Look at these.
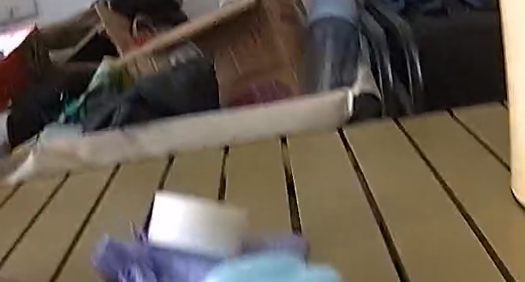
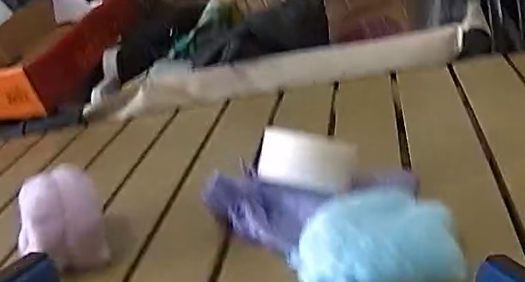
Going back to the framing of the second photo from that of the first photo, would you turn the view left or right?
Left.
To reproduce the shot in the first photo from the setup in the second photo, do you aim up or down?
Up.
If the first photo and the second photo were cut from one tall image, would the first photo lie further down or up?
Up.
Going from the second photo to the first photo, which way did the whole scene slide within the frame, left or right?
Left.
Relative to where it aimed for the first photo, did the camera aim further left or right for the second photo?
Left.
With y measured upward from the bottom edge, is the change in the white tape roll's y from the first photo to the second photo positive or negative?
Positive.
